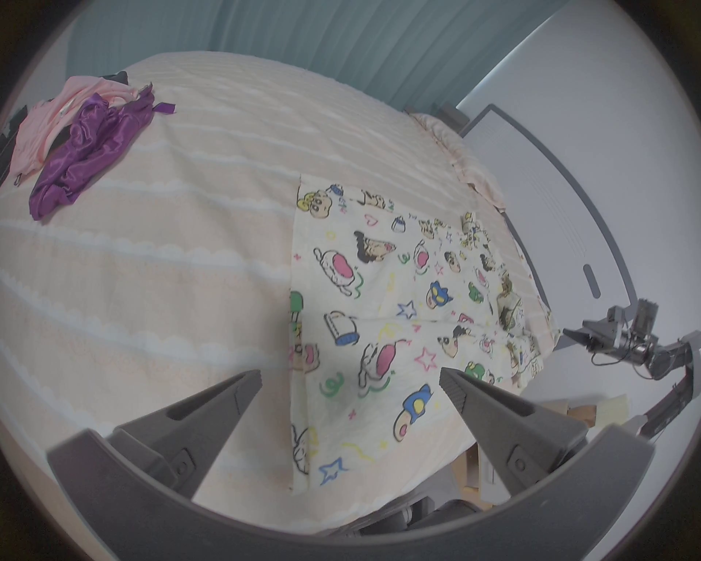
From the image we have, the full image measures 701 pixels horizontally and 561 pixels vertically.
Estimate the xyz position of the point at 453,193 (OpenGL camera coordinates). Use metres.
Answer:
(0.328, 0.275, -0.522)

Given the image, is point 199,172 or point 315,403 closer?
point 315,403

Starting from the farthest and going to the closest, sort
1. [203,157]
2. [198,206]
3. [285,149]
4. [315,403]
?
[285,149]
[203,157]
[198,206]
[315,403]

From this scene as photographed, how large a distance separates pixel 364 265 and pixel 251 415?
18.0 centimetres

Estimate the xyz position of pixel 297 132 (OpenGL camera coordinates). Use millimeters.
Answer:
(-95, 268, -284)

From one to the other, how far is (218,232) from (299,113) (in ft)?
1.207

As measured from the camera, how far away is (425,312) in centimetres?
23.2

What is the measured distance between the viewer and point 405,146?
1.720 feet

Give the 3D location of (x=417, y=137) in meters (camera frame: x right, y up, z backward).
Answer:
(0.299, 0.635, -0.690)

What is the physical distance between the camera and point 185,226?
0.464ft

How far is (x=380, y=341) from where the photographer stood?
0.170 meters

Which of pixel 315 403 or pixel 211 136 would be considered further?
pixel 211 136

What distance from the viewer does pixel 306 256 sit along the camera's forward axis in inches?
7.33

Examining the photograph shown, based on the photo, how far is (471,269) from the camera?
35.0 centimetres

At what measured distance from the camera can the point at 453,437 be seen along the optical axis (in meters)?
0.175

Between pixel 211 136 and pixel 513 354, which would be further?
pixel 513 354

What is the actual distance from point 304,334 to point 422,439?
169 mm

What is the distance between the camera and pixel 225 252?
5.99 inches

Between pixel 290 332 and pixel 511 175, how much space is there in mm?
1326

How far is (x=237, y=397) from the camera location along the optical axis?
0.070m

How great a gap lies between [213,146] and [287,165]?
113 mm

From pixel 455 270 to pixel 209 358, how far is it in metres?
0.364

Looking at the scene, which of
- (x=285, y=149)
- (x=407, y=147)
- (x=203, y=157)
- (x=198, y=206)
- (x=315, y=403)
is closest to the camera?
(x=315, y=403)
